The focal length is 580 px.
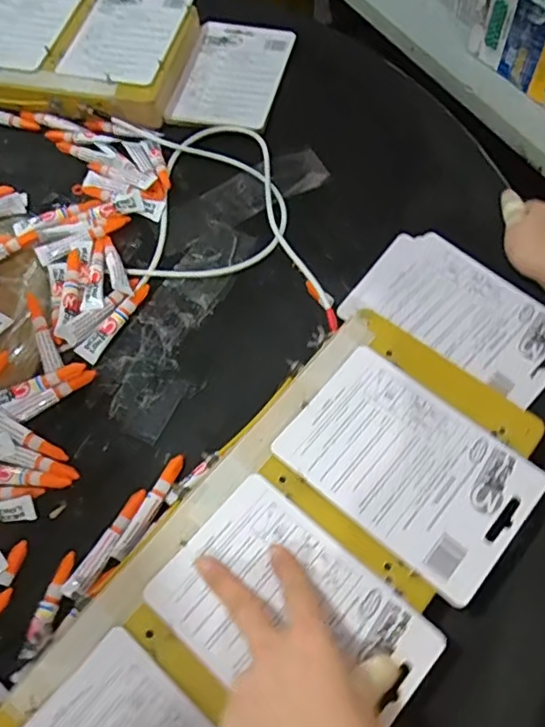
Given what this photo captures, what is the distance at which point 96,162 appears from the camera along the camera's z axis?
600 mm

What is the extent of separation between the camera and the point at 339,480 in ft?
1.343

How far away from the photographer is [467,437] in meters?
0.418

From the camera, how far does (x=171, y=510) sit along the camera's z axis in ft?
1.377

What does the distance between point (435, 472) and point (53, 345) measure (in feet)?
1.072

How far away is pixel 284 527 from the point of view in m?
0.396

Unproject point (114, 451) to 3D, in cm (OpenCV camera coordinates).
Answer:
(-12.6, 7.0, 46.5)

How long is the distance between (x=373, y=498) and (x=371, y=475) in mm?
17

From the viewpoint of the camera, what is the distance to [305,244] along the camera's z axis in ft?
1.795

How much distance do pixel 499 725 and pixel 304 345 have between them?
299mm

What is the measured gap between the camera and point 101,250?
0.542 metres

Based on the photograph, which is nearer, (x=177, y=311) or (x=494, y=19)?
(x=177, y=311)

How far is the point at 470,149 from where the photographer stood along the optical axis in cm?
61.1

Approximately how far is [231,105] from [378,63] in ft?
0.581

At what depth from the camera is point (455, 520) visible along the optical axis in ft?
1.288

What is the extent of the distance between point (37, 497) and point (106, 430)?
0.234 ft

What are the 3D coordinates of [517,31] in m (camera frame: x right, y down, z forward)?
(0.250, -0.338, 0.596)

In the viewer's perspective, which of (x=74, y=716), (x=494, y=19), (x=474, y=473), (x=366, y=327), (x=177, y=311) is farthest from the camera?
(x=494, y=19)

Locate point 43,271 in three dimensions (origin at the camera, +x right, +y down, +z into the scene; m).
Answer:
(-0.212, -0.085, 0.540)

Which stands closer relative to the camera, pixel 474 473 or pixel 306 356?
pixel 474 473

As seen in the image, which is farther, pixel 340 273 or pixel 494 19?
pixel 494 19

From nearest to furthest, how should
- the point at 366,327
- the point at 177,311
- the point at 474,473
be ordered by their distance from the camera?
the point at 474,473
the point at 366,327
the point at 177,311

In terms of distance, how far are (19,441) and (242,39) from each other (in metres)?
0.525
